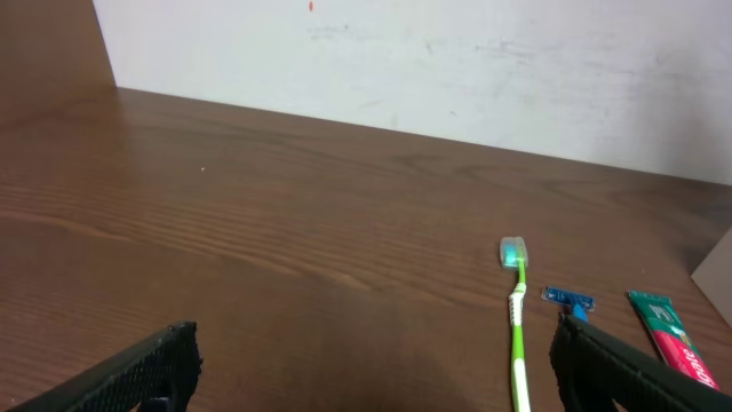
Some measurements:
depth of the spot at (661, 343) 11.2in
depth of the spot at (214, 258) 13.2in
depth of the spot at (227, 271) 12.7in
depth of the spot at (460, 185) 19.0in
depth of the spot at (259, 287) 12.3in
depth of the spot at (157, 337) 3.2in
